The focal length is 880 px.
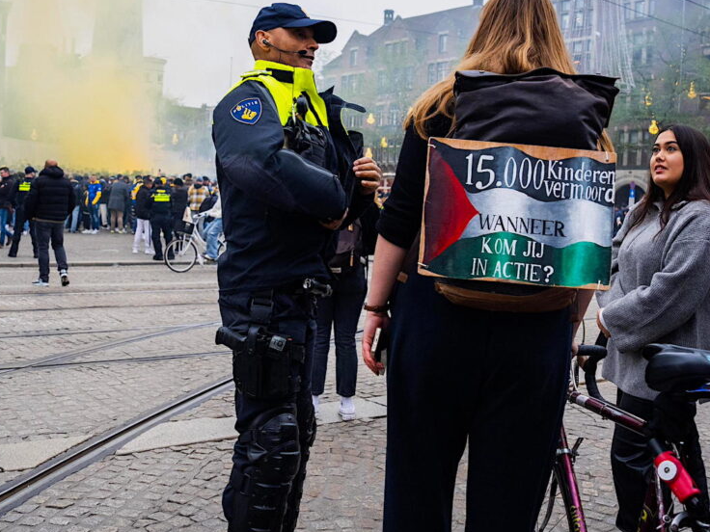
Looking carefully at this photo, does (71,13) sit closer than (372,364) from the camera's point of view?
No

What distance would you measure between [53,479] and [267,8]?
2.32 metres

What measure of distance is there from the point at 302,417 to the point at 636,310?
136cm

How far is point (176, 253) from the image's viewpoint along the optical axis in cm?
1643

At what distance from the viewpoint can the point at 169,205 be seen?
57.6ft

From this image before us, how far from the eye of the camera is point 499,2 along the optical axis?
2215 mm

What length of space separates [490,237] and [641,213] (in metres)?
1.97

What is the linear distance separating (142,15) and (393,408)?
53.6 m

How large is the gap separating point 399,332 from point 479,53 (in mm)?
730

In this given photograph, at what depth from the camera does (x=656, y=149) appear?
3651 mm

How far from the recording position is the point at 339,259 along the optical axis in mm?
5101

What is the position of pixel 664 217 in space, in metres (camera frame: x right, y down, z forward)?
(1.25, -0.20, 3.56)

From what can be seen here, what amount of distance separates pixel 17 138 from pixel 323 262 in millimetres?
52835

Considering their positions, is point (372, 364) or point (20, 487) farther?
point (20, 487)

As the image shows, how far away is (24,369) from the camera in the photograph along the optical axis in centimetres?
631

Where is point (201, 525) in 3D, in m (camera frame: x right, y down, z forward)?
(-0.61, 1.03, 3.50)

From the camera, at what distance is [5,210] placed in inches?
763

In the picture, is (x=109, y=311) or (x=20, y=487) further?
(x=109, y=311)

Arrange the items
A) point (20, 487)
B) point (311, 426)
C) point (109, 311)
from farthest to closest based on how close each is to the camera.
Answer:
1. point (109, 311)
2. point (20, 487)
3. point (311, 426)

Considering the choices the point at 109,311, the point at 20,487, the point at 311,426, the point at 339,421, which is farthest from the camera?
the point at 109,311

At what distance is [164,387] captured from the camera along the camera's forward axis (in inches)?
232

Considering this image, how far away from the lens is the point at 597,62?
150ft

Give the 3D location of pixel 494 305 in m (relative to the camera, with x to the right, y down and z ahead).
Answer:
(0.32, 0.09, 2.03)
